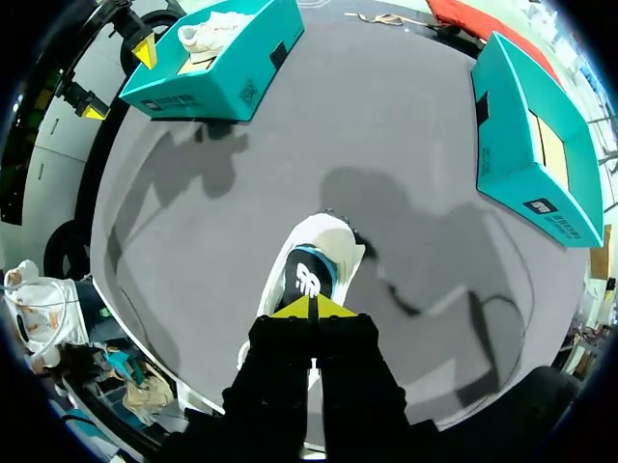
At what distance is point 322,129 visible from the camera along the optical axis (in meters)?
0.30

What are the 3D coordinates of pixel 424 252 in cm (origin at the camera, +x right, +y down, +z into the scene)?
(15.6, 4.2, 25.7)

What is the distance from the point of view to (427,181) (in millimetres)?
263

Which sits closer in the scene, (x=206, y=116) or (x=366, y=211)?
(x=366, y=211)

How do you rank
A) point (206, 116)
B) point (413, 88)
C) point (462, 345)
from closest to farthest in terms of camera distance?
1. point (462, 345)
2. point (413, 88)
3. point (206, 116)

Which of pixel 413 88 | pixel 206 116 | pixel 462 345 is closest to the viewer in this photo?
pixel 462 345

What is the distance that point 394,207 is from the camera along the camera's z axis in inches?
10.61

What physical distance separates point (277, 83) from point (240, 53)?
11.6cm

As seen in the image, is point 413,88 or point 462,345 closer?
point 462,345

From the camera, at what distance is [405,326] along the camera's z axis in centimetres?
25.3

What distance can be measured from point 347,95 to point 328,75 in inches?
2.48

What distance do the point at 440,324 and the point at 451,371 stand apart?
0.393 feet

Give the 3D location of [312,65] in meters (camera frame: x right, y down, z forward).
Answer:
(-0.002, -0.305, 0.312)

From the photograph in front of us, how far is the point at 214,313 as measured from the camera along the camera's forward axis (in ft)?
1.00

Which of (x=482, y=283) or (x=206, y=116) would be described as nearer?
(x=482, y=283)

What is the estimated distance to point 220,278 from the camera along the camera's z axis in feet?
1.00

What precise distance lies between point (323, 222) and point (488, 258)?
0.28m

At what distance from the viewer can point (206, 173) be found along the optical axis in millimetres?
328

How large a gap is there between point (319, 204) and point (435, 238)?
17.6 cm

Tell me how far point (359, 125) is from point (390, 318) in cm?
29.3

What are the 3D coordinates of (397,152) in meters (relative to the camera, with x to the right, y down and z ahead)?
(0.124, -0.103, 0.274)

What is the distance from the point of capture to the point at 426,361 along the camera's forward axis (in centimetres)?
23.9

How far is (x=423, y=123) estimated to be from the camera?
26.9 cm
